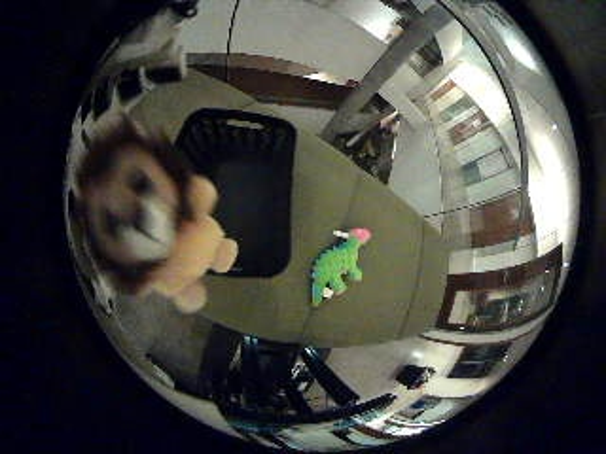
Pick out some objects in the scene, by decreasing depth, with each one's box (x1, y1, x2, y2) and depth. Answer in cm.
- black plastic basket: [176, 110, 295, 276]; 42.8 cm
- green dinosaur toy: [311, 229, 371, 306]; 40.1 cm

